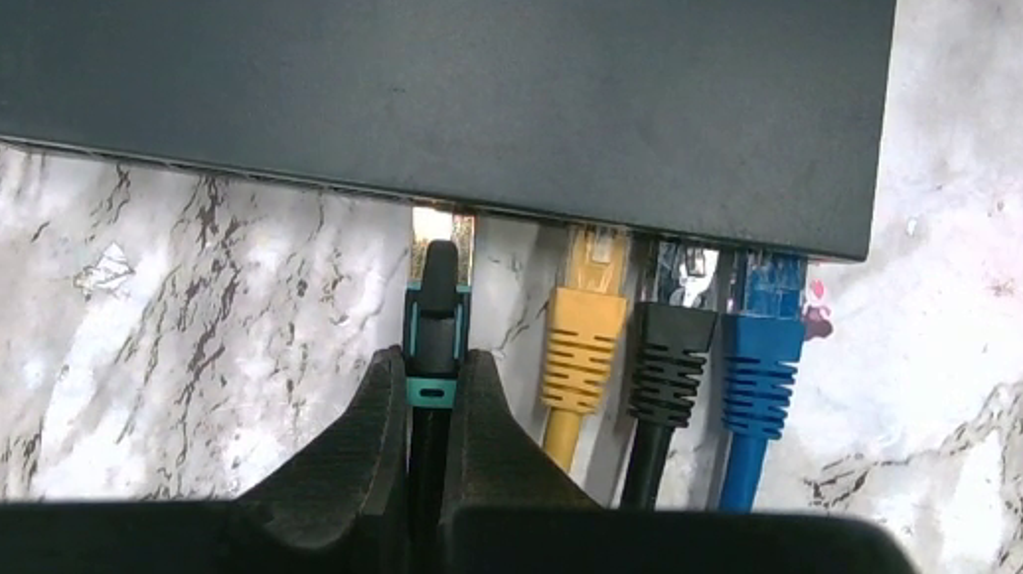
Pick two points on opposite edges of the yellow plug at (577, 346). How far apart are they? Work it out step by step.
Real size ≈ 1.3 cm
Opposite edges: (547, 338), (613, 357)
Size in pixels = √((613 − 547)² + (357 − 338)²) = 69 px
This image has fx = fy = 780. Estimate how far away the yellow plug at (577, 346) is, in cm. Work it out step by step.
Distance = focal length × real size ÷ size in pixels = 780 × 1.3 ÷ 69 = 14.7 cm
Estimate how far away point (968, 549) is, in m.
0.155
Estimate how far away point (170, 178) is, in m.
0.154
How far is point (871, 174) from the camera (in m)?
0.137
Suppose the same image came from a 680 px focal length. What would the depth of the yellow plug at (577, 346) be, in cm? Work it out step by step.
Distance = focal length × real size ÷ size in pixels = 680 × 1.3 ÷ 69 = 12.8 cm
